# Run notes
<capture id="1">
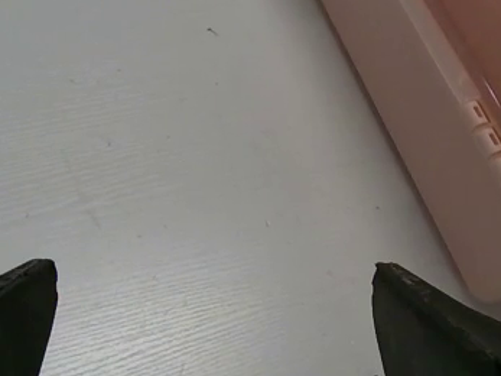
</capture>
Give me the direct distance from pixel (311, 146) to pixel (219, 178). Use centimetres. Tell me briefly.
The 3D distance between pixel (311, 146) and pixel (219, 178) comes to 8.1 cm.
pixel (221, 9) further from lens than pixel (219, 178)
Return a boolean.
True
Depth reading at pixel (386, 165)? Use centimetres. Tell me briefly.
The camera sees pixel (386, 165) at a depth of 45.2 cm.
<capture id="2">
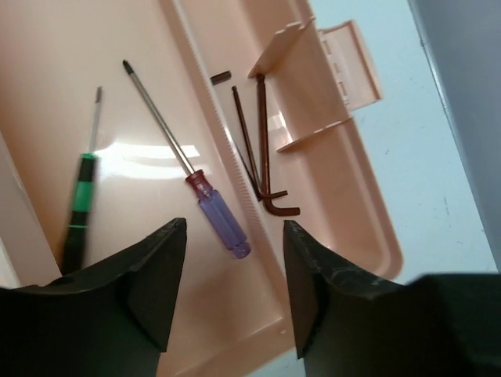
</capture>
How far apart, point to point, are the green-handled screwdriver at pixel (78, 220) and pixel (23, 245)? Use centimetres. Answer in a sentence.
Between the green-handled screwdriver at pixel (78, 220) and pixel (23, 245), the distance is 5.5 cm.
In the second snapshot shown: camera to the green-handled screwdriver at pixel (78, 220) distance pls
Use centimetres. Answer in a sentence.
The green-handled screwdriver at pixel (78, 220) is at a depth of 20.8 cm.
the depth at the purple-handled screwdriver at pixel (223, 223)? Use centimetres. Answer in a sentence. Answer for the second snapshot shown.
The camera sees the purple-handled screwdriver at pixel (223, 223) at a depth of 23.1 cm.
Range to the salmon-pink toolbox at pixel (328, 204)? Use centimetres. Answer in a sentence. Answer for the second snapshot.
The estimated depth of the salmon-pink toolbox at pixel (328, 204) from the camera is 38.0 cm.
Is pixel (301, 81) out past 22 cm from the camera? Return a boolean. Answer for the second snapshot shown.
True
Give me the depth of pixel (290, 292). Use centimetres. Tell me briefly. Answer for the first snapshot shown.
The distance from the camera to pixel (290, 292) is 38.2 cm.
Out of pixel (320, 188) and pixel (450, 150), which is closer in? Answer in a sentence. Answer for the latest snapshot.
Looking at pixel (320, 188) and pixel (450, 150), the camera sits closer to pixel (320, 188).
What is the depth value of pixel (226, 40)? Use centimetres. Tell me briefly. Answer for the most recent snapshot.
The camera depth at pixel (226, 40) is 37.8 cm.
